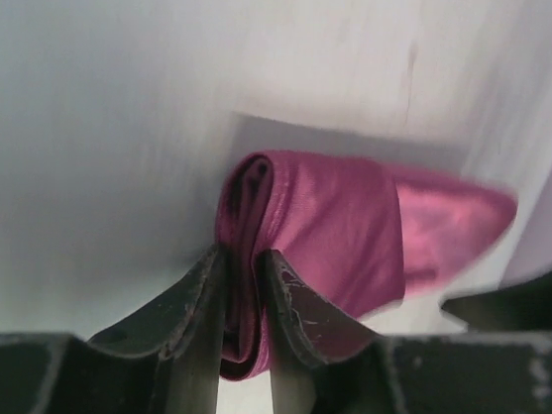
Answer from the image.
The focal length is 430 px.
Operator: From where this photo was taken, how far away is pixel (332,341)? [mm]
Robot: roughly 72 millimeters
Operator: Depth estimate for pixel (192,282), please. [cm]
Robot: roughly 10.6 centimeters
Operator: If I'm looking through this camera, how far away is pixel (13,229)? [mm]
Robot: roughly 92 millimeters
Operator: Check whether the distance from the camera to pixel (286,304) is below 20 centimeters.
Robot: yes
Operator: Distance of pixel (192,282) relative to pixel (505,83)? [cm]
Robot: roughly 32.7 centimeters
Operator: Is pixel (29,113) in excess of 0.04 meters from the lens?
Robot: yes
